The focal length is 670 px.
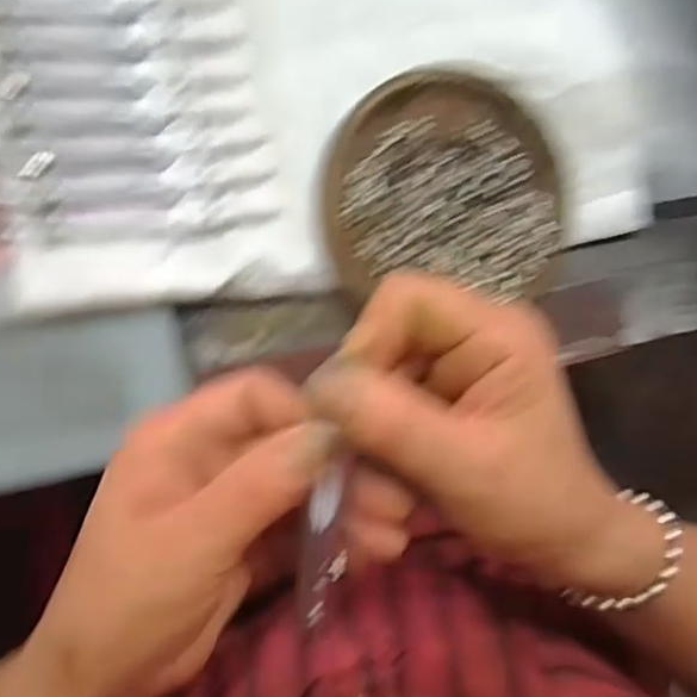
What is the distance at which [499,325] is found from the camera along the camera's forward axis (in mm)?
201

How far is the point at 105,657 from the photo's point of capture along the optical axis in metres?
0.195

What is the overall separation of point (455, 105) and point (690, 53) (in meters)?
0.115

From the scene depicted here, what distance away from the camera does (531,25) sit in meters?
0.310

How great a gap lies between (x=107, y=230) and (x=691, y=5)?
283 mm

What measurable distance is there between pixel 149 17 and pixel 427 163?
0.440ft

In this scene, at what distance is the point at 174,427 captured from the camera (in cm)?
21.3

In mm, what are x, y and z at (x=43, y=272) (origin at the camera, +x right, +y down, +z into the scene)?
(-130, -32, 293)

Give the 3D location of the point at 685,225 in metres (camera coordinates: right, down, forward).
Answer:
(0.165, -0.060, 0.324)

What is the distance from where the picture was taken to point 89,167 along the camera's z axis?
11.87 inches

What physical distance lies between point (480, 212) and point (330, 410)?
14.9 centimetres

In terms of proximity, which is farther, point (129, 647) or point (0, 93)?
point (0, 93)

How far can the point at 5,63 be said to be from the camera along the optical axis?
0.299m

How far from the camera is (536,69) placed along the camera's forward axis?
1.011 ft

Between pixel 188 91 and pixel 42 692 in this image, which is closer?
pixel 42 692

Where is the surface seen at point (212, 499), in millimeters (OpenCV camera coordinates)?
(-40, 45, 197)

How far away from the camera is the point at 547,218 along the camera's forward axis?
305mm

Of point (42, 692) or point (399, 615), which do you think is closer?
point (42, 692)

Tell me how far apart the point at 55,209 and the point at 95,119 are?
4.3cm

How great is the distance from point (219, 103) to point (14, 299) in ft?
0.400

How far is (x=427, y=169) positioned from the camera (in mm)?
303
